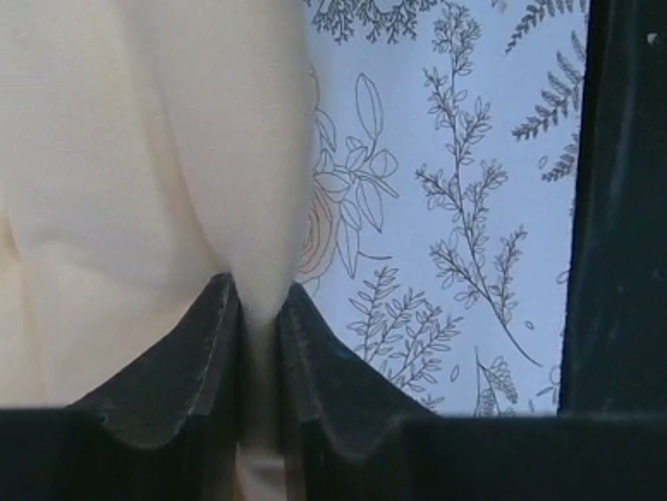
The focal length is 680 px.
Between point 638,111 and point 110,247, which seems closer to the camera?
point 110,247

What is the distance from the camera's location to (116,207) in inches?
5.51

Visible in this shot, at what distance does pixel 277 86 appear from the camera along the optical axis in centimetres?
12.1

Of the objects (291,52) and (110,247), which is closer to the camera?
(291,52)

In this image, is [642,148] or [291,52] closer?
[291,52]

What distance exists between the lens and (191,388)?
8.6cm

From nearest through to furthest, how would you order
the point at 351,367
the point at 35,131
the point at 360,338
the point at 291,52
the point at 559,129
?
the point at 351,367
the point at 291,52
the point at 35,131
the point at 360,338
the point at 559,129

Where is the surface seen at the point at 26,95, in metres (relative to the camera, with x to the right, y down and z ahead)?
(-0.068, -0.034, 0.141)

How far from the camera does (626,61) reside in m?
0.25

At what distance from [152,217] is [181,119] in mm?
23

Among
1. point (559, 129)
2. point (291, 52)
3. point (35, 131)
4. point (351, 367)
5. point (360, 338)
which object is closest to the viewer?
point (351, 367)

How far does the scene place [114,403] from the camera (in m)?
0.08

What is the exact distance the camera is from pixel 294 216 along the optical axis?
0.13 m

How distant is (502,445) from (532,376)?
23.1 cm

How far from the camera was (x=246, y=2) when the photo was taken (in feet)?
0.38

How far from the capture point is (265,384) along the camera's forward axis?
12.9cm

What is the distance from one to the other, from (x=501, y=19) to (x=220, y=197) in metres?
0.15

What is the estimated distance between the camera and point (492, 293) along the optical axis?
24.2cm

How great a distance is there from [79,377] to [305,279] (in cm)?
7.6

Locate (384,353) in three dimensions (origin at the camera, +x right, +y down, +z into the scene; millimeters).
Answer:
(16, 34, 228)

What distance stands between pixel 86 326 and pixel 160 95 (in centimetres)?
6.2

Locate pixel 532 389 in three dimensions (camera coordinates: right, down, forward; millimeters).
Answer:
(71, 50, 255)

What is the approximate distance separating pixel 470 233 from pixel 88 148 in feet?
0.45
